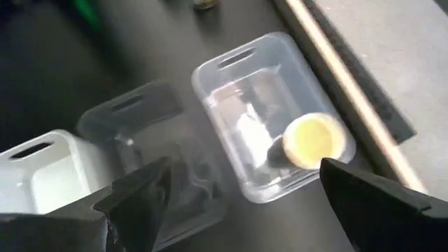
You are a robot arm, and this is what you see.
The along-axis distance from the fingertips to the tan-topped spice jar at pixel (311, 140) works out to 115 mm.
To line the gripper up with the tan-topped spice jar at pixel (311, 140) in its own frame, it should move 73 mm to the right and 36 mm down.
